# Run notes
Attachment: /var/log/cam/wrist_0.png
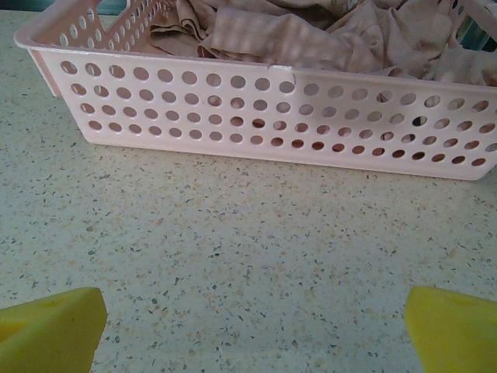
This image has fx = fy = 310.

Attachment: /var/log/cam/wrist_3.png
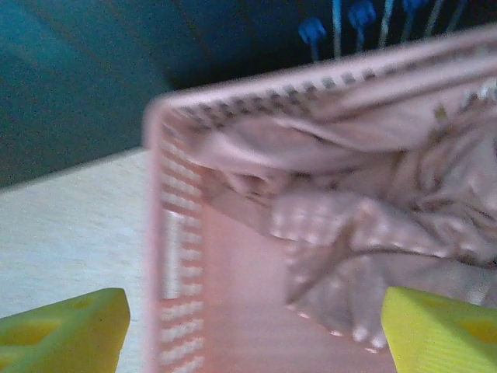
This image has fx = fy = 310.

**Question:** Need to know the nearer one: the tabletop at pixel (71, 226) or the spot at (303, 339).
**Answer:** the spot at (303, 339)

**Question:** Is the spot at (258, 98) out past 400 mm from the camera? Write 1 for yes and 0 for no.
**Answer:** 0

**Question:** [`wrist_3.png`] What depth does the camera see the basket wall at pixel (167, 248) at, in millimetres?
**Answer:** about 235 mm

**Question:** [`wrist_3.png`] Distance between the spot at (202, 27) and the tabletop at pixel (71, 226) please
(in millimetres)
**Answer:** about 275 mm

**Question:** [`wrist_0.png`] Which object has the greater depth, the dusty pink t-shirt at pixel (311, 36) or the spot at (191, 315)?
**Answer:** the dusty pink t-shirt at pixel (311, 36)

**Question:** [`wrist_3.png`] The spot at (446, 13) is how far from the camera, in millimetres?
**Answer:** about 229 mm

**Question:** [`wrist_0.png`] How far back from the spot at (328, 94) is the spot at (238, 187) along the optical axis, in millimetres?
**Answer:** about 42 mm

